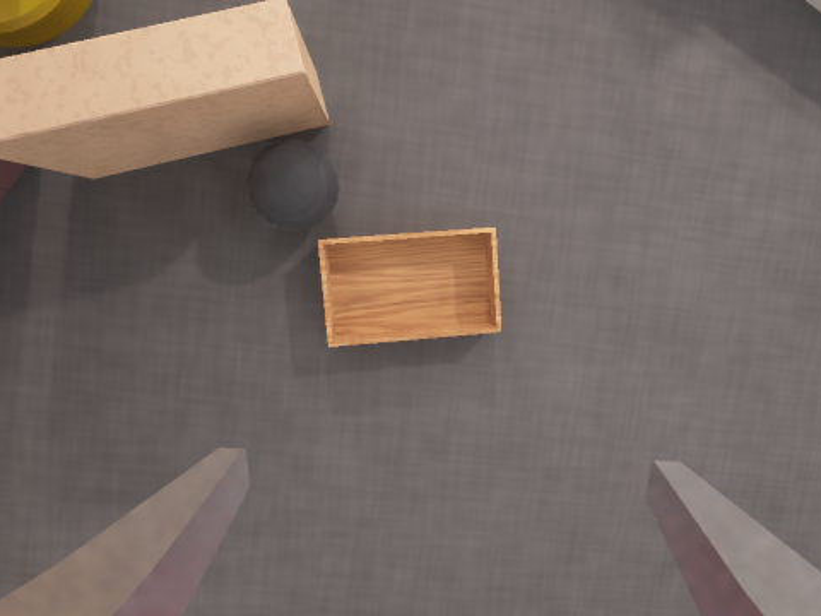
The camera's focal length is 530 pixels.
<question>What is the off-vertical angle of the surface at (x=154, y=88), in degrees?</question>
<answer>90</answer>
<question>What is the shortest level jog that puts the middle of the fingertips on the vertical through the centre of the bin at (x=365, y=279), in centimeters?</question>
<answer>1.9</answer>
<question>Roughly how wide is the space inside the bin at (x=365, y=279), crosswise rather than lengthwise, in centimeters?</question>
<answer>4.9</answer>
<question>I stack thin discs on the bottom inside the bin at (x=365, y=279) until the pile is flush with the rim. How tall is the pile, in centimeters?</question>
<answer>1.8</answer>
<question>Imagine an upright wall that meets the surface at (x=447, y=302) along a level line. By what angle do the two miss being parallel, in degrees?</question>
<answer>90</answer>
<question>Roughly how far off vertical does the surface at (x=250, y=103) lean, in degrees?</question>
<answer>0</answer>
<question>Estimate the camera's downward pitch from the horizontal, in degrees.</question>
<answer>82</answer>
